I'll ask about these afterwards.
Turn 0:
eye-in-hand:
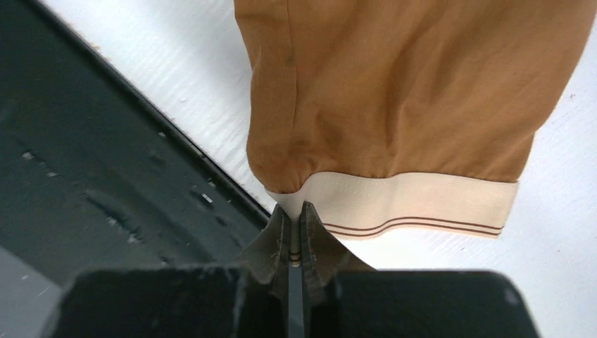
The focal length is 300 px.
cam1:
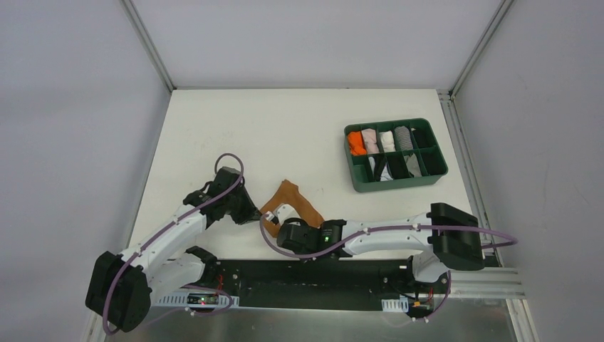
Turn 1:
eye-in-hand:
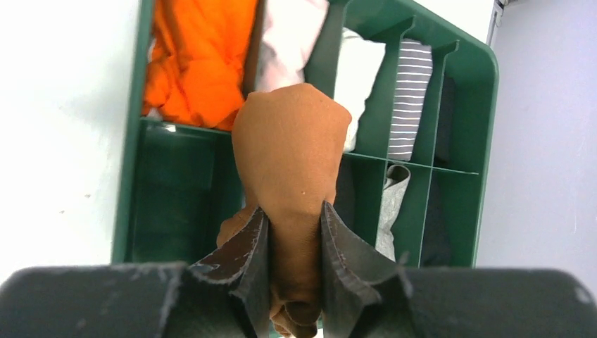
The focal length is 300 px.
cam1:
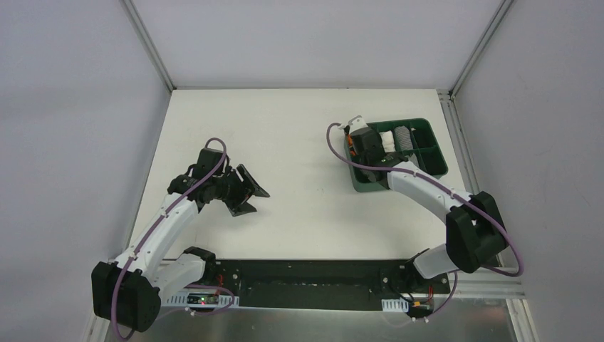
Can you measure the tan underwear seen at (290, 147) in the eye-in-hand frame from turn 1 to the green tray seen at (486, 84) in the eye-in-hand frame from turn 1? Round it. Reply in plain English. The real-world distance between the tan underwear seen at (290, 147) in the eye-in-hand frame from turn 1 and the green tray seen at (486, 84) in the eye-in-hand frame from turn 1 is approximately 26 centimetres.
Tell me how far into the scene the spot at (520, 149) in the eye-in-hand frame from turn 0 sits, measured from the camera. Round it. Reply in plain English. The spot at (520, 149) in the eye-in-hand frame from turn 0 is at a depth of 17 centimetres.
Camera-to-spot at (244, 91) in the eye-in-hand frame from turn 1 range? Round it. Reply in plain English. The spot at (244, 91) in the eye-in-hand frame from turn 1 sits 20 centimetres from the camera.
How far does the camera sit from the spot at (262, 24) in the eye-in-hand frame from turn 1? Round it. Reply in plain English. The depth of the spot at (262, 24) in the eye-in-hand frame from turn 1 is 19 centimetres.
